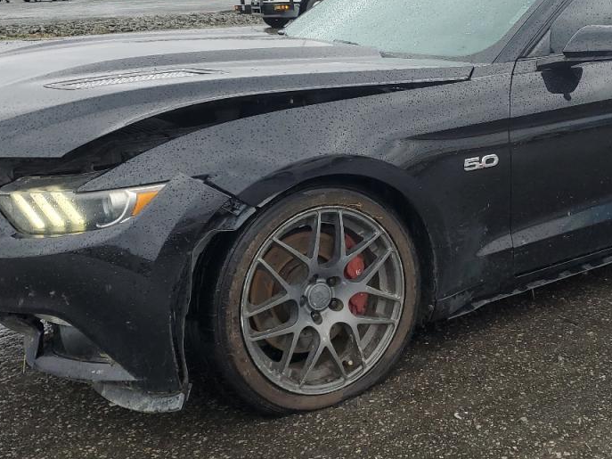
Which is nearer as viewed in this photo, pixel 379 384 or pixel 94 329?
pixel 94 329

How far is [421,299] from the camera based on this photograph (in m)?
3.03

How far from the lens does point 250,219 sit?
2.59 metres

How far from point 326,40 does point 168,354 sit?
168 centimetres

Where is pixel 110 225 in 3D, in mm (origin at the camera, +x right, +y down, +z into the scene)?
(-530, -12, 2460)

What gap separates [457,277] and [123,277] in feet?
3.82

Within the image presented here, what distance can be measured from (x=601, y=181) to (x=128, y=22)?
69.3ft

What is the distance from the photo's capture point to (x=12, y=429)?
9.46ft

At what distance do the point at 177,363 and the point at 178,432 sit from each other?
0.34m

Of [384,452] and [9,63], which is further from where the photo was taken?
[9,63]

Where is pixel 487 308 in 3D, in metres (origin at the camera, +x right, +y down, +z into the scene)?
(0.76, 0.33, 3.61)

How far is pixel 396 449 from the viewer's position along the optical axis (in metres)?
2.60

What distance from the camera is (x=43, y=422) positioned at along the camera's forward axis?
291 cm

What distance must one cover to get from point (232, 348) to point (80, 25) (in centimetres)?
2080

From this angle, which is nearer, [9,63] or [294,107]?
[294,107]

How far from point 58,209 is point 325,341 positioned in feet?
2.98

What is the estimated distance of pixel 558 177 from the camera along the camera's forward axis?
3.14m

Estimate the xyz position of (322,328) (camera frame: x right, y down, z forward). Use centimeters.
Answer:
(5, 31, 280)

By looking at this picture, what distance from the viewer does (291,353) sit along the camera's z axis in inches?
109

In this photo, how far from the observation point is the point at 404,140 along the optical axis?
280 cm

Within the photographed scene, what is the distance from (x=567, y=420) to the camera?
2689 mm
